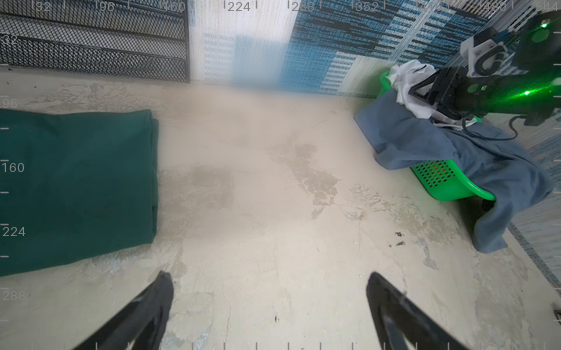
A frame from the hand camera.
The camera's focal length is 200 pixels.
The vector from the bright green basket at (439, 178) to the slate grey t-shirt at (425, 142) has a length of 8.7 cm.
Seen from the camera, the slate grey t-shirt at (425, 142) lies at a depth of 43.9 cm.
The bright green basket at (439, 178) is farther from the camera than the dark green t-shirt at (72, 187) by 17.7 cm.
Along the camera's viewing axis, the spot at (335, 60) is 54.6 cm out.
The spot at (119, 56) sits 40.0 cm from the camera.
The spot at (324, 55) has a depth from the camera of 52.5 cm.
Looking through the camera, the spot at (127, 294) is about 24.6 cm away.
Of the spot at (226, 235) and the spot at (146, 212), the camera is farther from the spot at (226, 235).
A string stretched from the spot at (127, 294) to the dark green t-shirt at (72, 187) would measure 15.7 cm.
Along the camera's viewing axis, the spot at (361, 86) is 63.9 cm out.
